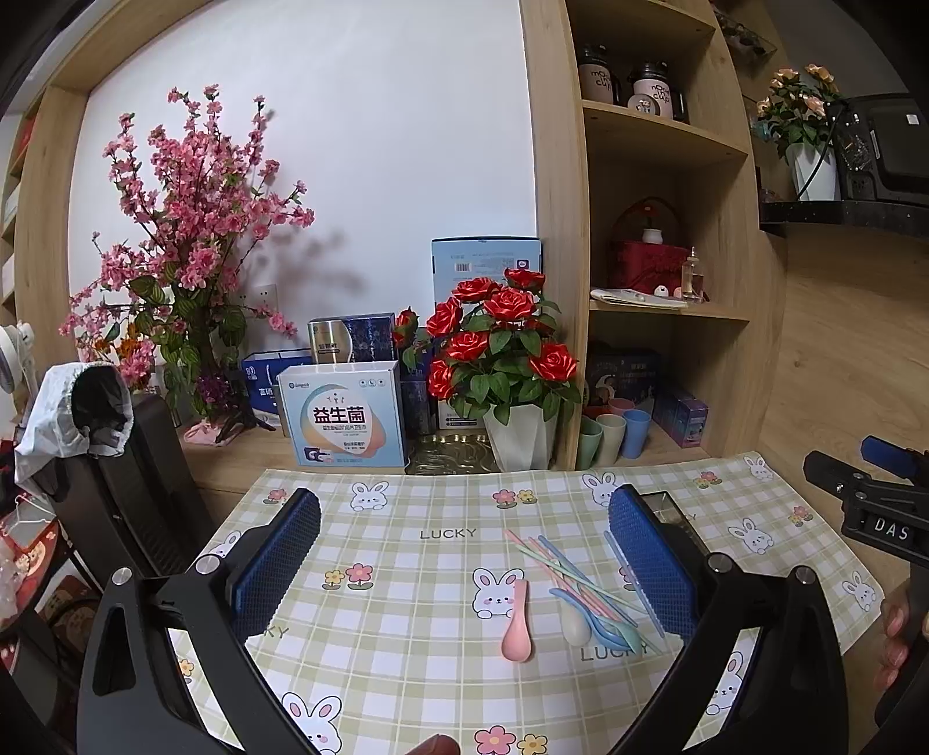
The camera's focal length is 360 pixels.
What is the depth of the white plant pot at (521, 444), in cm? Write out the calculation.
Actual span ≈ 13.1 cm
Opposite edges: (490, 440), (554, 435)
Span in pixels = sqrt((554 - 490)^2 + (440 - 435)^2) = 64 px
Distance from the camera = focal length * actual span / span in pixels = 360 * 13.1 / 64 = 73.7 cm
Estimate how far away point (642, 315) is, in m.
0.921
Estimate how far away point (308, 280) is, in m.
0.933
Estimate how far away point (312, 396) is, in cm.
73.5
